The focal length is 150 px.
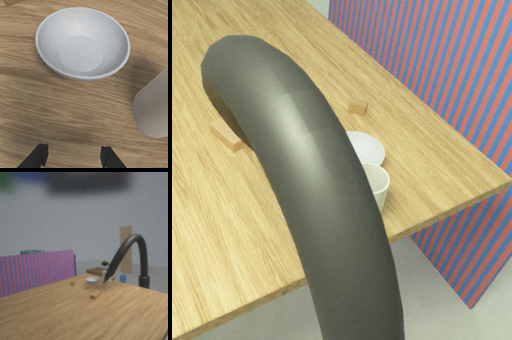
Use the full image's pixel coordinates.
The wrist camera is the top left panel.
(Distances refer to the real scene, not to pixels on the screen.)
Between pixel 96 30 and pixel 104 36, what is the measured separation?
0.015 meters

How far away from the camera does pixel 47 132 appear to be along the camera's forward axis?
157mm

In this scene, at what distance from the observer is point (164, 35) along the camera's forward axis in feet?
0.828

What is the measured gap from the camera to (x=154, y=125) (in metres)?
0.143

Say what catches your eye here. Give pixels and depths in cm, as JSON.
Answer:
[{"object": "bowl", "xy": [82, 44], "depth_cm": 20.8}]

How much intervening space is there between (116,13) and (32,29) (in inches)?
5.74

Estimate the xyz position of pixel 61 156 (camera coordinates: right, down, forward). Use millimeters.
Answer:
(-23, 76, 149)

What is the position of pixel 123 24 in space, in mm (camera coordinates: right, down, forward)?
(66, -102, 244)

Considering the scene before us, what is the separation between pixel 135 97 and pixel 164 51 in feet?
0.365

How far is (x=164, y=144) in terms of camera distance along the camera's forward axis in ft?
0.553

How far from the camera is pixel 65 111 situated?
0.170 m

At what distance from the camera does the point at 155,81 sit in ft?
0.463

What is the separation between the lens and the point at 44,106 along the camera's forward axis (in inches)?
6.66

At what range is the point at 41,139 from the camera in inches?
6.04
